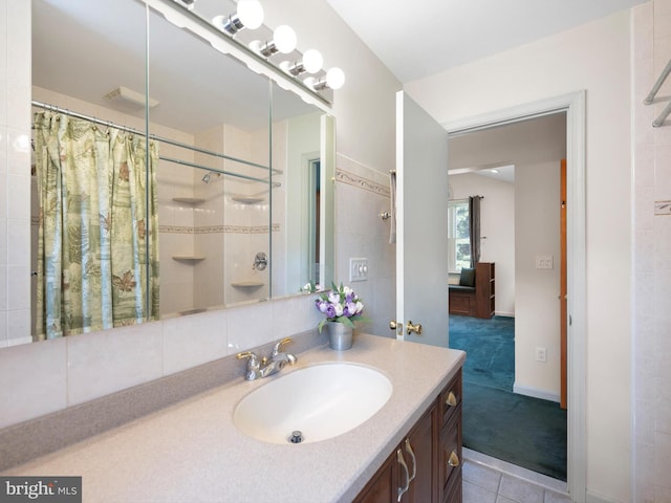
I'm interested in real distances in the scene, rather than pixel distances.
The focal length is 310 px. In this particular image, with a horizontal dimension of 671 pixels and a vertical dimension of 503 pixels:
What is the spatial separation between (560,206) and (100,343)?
318 centimetres

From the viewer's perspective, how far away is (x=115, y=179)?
0.74 meters

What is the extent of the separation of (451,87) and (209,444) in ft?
7.23

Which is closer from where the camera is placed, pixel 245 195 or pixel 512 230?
pixel 245 195

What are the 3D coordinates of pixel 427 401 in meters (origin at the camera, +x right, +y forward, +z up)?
(0.25, 0.83, -0.41)

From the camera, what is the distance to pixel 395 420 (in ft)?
2.29

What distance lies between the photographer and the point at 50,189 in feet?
2.10

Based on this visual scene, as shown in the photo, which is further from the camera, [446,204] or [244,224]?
[446,204]

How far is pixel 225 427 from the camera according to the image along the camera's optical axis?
0.68 metres

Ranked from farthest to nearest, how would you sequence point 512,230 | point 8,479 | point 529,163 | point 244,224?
point 512,230 → point 529,163 → point 244,224 → point 8,479

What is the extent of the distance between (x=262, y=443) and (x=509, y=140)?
3.19 meters

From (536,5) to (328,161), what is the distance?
121 centimetres

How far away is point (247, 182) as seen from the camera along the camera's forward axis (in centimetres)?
108

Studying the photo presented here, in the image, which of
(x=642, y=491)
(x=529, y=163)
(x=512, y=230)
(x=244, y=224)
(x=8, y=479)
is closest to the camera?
(x=8, y=479)

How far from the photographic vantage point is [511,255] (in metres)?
5.63

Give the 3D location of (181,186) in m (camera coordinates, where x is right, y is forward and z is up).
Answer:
(-0.44, 0.88, 0.19)

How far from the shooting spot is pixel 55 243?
0.65m

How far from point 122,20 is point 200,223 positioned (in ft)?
1.74

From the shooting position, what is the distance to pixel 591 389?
153cm

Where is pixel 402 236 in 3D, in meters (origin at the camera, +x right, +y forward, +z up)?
(0.30, 1.38, 0.07)

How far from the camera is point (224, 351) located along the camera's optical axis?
936mm

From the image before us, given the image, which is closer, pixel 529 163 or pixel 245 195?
pixel 245 195

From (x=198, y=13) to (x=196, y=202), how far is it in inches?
22.3
